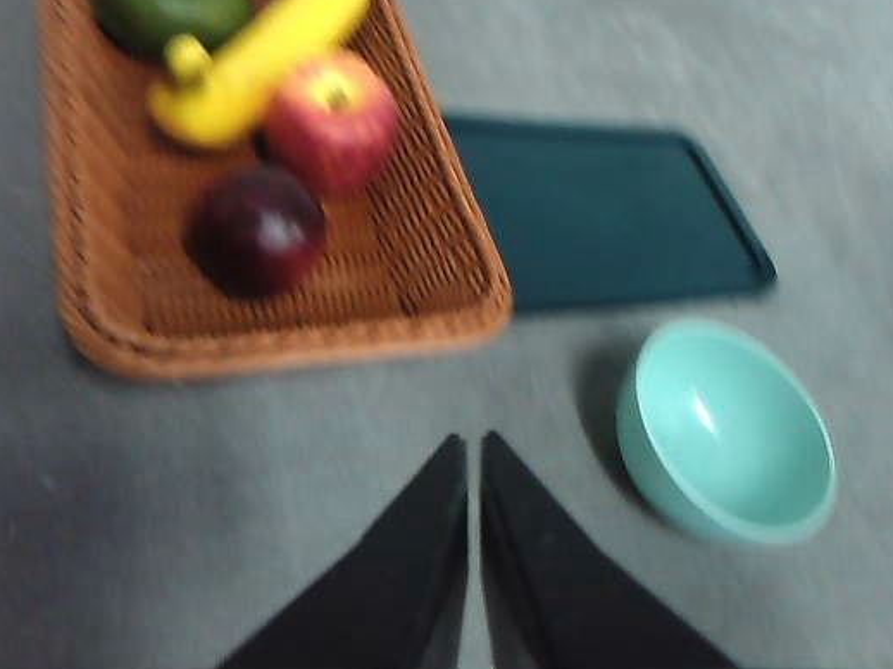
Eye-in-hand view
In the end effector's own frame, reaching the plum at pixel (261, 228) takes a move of 9.6 centimetres left, 3.4 centimetres down and 22.5 centimetres forward.
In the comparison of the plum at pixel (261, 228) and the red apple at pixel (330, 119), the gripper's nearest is the plum.
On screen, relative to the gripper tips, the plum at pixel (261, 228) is higher.
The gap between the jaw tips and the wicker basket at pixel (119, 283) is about 26.5 centimetres.
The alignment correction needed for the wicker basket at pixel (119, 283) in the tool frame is 15.4 centimetres left and 5.3 centimetres down.
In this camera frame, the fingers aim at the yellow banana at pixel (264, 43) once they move up.
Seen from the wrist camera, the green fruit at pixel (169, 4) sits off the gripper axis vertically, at 5.6 centimetres up.
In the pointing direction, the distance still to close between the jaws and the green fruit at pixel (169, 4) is 33.6 centimetres.
